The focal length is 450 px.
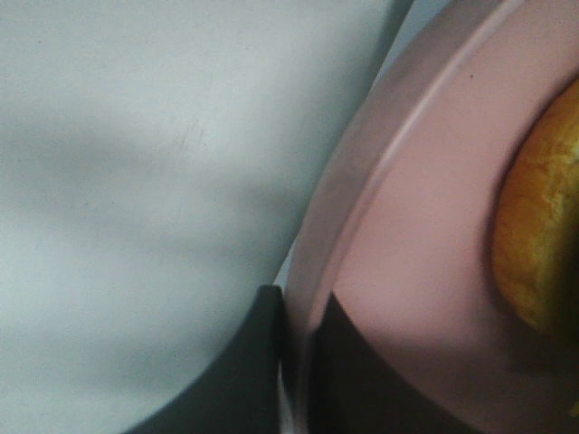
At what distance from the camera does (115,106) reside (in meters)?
0.160

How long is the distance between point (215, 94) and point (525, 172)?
11.1 centimetres

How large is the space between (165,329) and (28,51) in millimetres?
120

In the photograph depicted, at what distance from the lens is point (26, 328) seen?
0.559 ft

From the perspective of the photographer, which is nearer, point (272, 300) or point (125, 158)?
point (272, 300)

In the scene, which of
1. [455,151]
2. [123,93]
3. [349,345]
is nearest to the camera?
[349,345]

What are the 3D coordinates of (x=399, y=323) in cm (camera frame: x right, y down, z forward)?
(3.3, 3.7, 13.7)

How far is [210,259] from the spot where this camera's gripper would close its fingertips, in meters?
0.084

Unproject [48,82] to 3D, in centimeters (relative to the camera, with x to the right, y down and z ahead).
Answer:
(-7.9, -3.8, 14.8)

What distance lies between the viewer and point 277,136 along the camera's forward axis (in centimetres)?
19.4

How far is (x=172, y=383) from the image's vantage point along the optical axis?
0.682 ft

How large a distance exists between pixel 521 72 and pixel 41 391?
0.664ft

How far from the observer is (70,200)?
163 mm

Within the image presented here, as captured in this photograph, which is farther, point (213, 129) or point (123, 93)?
point (213, 129)

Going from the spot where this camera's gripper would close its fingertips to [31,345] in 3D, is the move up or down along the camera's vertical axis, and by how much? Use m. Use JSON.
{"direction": "down", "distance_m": 0.024}

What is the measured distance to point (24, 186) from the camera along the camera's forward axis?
0.155 metres

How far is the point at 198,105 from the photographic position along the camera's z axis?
0.571 ft

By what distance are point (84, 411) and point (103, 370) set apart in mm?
20

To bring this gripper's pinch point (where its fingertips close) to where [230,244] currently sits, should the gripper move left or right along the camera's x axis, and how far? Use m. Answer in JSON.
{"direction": "left", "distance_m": 0.027}

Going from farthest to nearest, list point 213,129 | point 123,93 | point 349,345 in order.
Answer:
point 213,129, point 123,93, point 349,345

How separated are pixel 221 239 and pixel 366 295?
0.087 meters

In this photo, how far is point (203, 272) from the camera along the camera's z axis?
0.648 ft

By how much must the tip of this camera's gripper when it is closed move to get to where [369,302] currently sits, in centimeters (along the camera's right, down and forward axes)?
(2.2, -0.2, 0.7)

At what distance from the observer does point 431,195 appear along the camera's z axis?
0.125 metres

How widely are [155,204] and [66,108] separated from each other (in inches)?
1.83

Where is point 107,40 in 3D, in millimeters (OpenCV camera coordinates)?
(-61, -53, 153)

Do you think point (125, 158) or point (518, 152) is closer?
point (518, 152)
